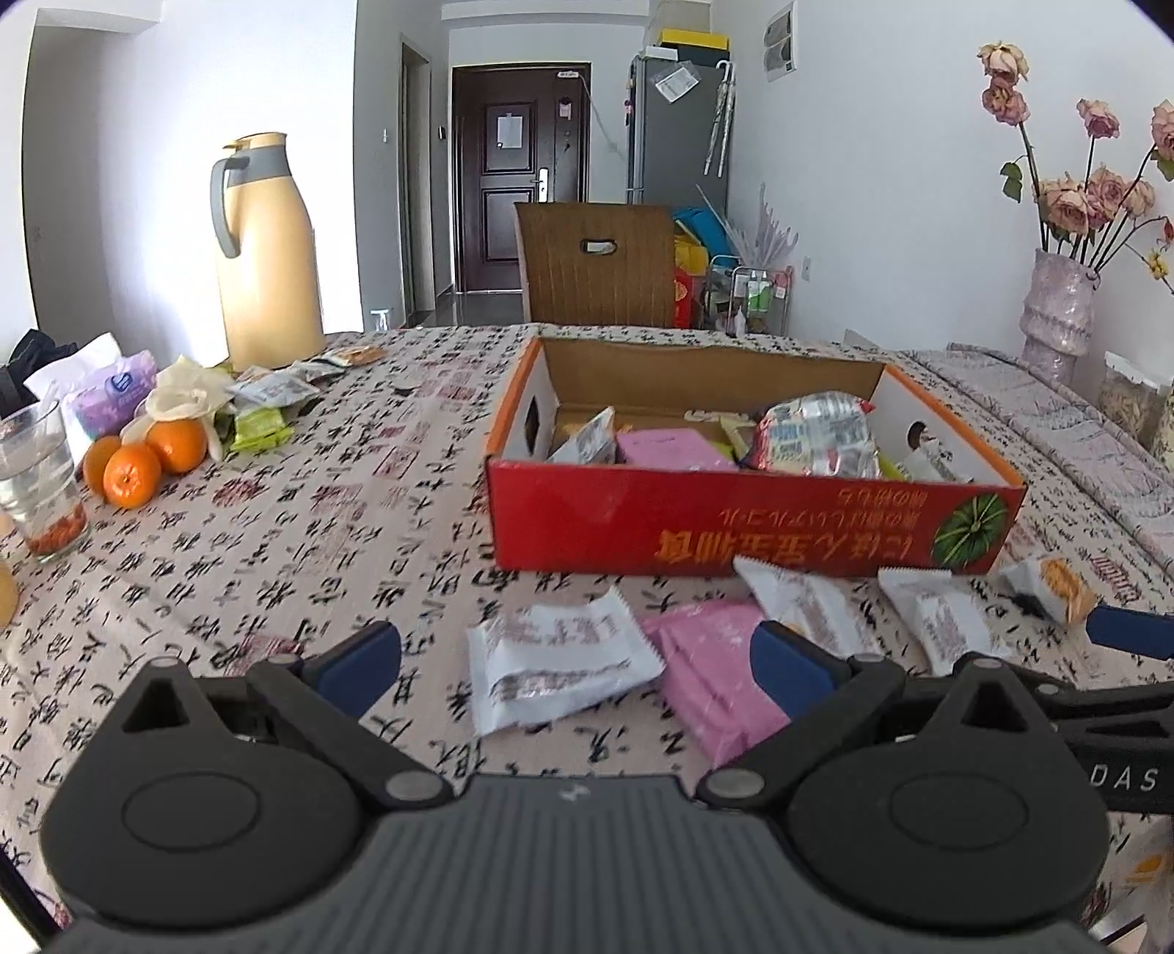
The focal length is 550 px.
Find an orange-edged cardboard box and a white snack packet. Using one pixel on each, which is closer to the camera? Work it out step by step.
Orange-edged cardboard box: pixel (560, 518), depth ~ 27.6 cm
White snack packet: pixel (540, 664), depth ~ 21.9 cm
Depths: 21.9 < 27.6
Closer: white snack packet
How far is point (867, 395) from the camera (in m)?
0.458
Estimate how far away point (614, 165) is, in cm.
408.9
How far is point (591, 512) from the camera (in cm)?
27.3
